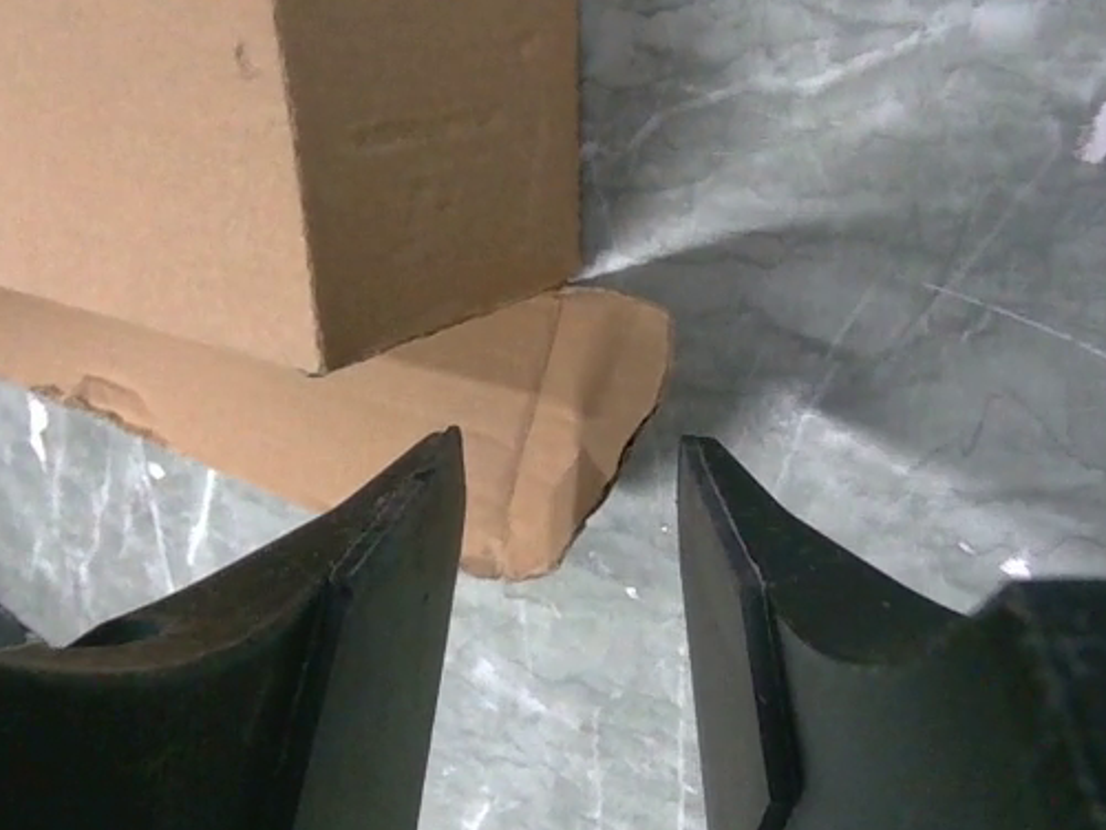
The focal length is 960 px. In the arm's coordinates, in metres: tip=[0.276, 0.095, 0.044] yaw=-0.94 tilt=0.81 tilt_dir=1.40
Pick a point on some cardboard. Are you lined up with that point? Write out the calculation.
Cardboard: pixel (140, 60)
Going straight down, the gripper lands at: (690, 386)
Offset right in the picture ≈ -0.056 m
Offset up in the picture ≈ 0.058 m
Picture right, in the arm's axes = (cos(yaw), sin(yaw)) = (cos(-0.94), sin(-0.94)) = (0.590, -0.808)
Picture up, in the arm's axes = (-sin(yaw), cos(yaw)) = (0.808, 0.590)
Move = offset right × picture right + offset up × picture up = -0.056 × (0.590, -0.808) + 0.058 × (0.808, 0.590) = (0.014, 0.079) m
Goal = tip + move = (0.276, 0.095) + (0.014, 0.079) = (0.290, 0.174) m
Distance to move = √(0.014² + 0.079²) = 0.080 m
Lined up (within 0.02 m)? 0.080 ≥ 0.02, so no
